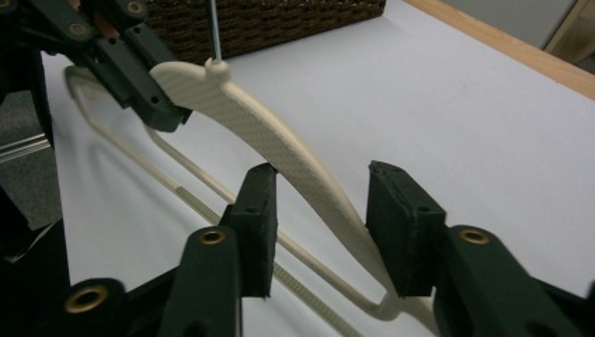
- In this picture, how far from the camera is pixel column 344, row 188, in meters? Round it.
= 0.25
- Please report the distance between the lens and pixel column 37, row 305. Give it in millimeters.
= 299
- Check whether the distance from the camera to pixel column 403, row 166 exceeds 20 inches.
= No.
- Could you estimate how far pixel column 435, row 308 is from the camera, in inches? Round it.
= 3
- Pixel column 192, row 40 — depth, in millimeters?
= 331
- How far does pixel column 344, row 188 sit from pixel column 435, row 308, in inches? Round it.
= 7
